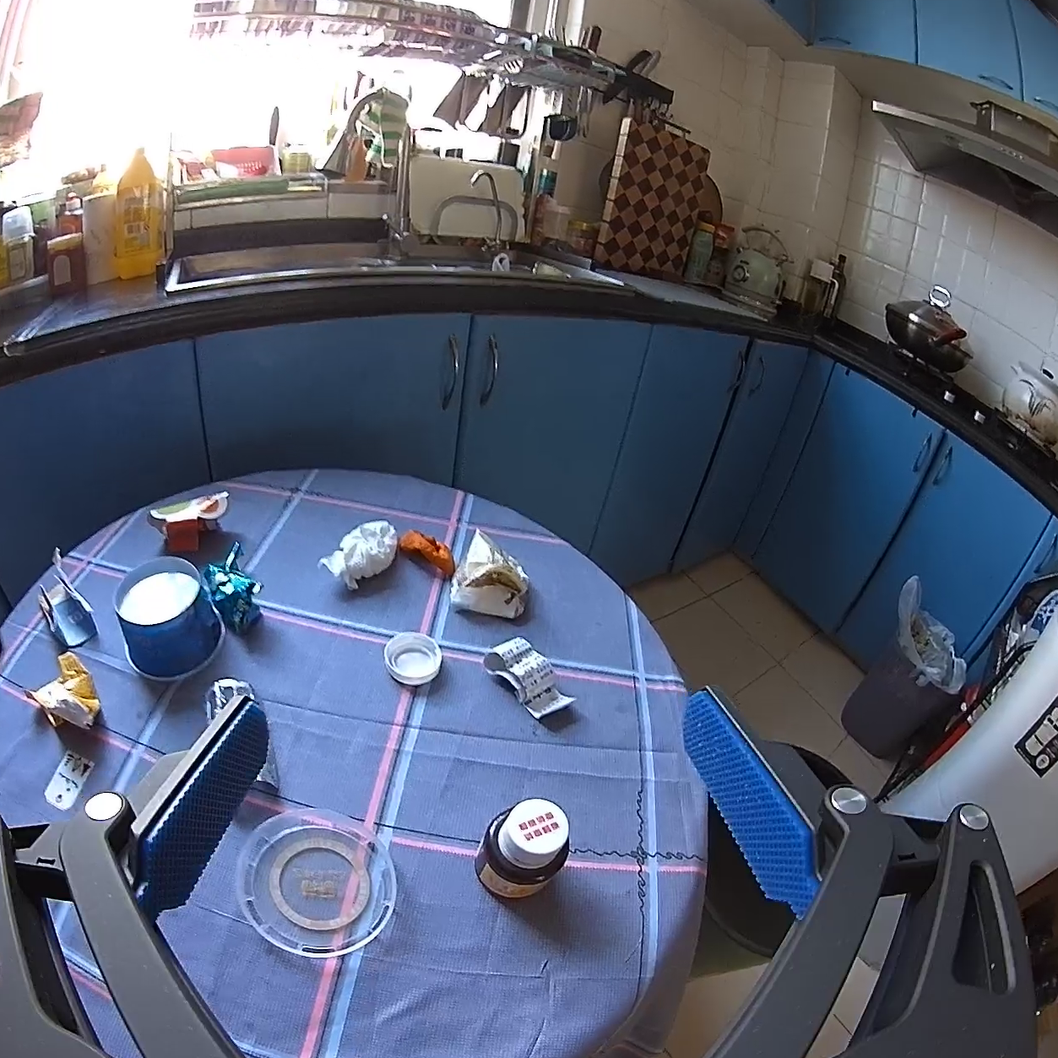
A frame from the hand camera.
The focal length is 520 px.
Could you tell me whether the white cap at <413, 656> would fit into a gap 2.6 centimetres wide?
no

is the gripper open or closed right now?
it's open

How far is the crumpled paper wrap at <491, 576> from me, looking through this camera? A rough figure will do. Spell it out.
forty-one centimetres

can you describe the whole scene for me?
a gripper with blue textured pads reaches over a round table with a blue-grey cloth striped in pink and light blue, holding bits of litter, a clear plastic lid and some containers. behind it, blue cabinets run under a dark counter with a sink by a bright window. on the right there's a stove with a lidded pan, and a bin with a plastic bag in it on the floor.

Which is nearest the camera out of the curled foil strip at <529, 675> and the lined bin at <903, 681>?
the curled foil strip

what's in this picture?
a kitchen with blue cabinets and a round table in front, covered with a checked cloth and scattered with crumpled wrappers, a dark bottle, a blue tub and other small items.

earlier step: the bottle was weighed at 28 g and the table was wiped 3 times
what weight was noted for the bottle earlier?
28 g

